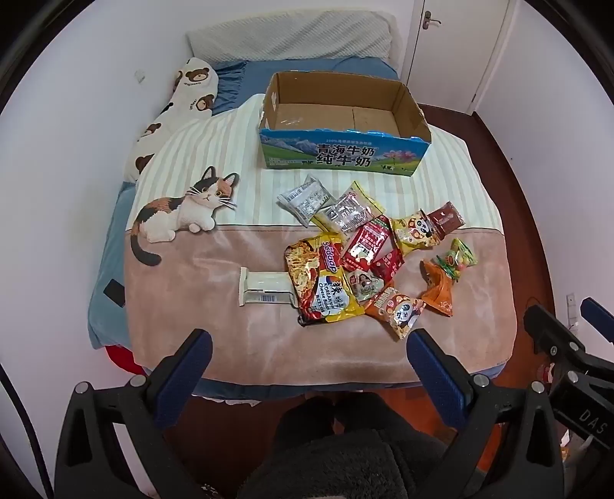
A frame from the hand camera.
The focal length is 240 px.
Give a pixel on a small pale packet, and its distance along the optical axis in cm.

(365, 286), 42.1 centimetres

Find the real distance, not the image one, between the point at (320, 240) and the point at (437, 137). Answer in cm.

48.3

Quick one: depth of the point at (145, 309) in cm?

39.8

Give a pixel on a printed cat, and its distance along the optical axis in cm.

(184, 209), 43.7 centimetres

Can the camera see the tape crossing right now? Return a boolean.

false

